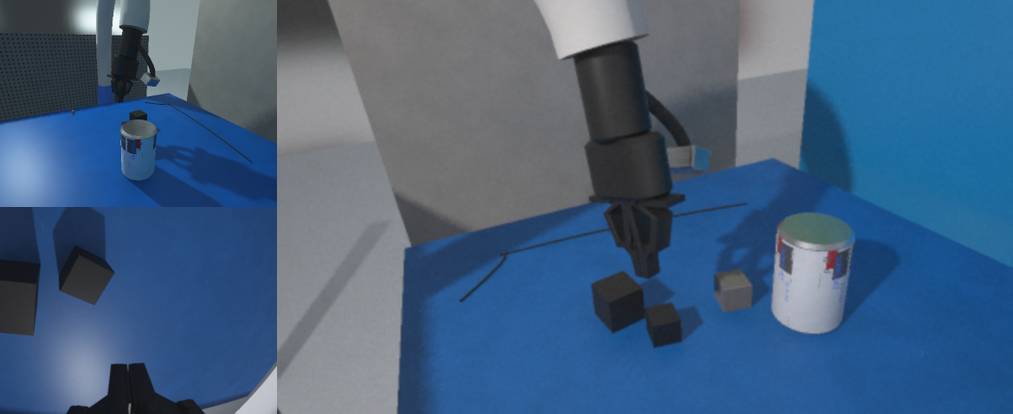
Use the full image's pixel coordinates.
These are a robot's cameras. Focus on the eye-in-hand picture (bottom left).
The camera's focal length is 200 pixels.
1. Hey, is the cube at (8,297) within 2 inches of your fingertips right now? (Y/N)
N
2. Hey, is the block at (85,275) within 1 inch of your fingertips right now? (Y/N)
N
